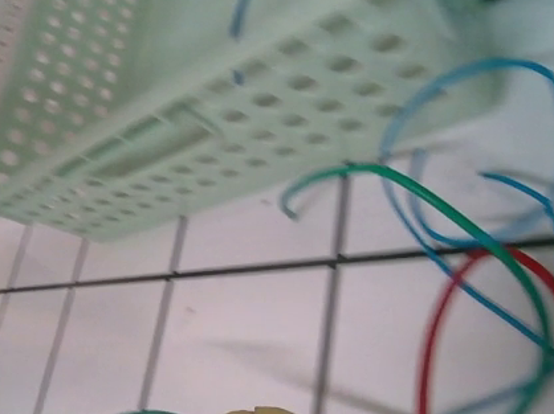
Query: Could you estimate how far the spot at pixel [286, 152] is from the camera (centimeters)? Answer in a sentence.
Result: In camera coordinates, the spot at pixel [286, 152] has a depth of 20.7 cm.
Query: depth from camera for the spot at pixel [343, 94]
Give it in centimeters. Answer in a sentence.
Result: The spot at pixel [343, 94] sits 17.2 cm from the camera.
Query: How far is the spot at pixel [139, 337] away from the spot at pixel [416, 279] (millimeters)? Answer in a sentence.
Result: Going straight from the spot at pixel [139, 337] to the spot at pixel [416, 279] covers 149 mm.
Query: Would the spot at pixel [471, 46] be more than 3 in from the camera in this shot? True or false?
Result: true
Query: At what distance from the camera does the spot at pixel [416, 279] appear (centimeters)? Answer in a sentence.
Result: From the viewpoint of this photo, the spot at pixel [416, 279] is 17.6 cm away.
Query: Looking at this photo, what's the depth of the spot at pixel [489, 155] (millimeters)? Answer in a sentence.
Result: The distance from the camera to the spot at pixel [489, 155] is 178 mm.
